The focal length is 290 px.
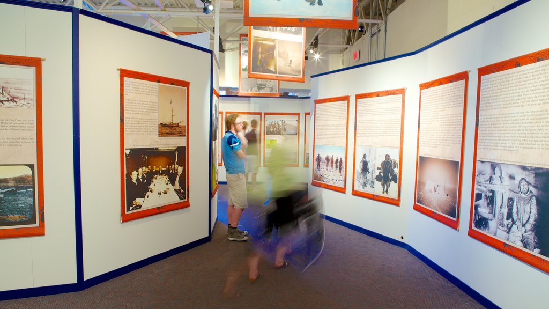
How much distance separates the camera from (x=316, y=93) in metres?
6.17

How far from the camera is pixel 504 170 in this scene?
2660 mm

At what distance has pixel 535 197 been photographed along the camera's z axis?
2365mm

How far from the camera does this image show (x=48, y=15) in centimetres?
279

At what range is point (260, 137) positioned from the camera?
364 inches

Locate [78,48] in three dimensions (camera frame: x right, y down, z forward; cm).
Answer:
(-197, -107, 292)

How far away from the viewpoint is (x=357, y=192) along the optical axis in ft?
17.0

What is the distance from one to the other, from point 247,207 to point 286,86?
8904 mm

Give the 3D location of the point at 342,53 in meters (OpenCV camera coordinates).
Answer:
(3.18, -4.71, 13.60)

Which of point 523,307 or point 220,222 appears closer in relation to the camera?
point 523,307

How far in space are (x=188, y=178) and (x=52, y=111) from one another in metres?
1.75

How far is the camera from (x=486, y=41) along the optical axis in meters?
2.95

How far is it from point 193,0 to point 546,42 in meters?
8.94

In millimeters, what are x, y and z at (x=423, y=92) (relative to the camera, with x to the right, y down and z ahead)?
(2067, -868, 4035)

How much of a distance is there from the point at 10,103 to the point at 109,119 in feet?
2.66

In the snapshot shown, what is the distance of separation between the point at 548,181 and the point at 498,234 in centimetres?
68

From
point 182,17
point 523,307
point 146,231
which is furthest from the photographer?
point 182,17

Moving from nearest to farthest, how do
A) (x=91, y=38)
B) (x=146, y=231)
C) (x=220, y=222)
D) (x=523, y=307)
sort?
(x=523, y=307) < (x=91, y=38) < (x=146, y=231) < (x=220, y=222)

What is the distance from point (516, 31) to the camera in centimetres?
260

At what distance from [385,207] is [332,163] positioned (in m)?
1.36

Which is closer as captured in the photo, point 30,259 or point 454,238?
point 30,259

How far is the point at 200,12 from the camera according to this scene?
930 cm
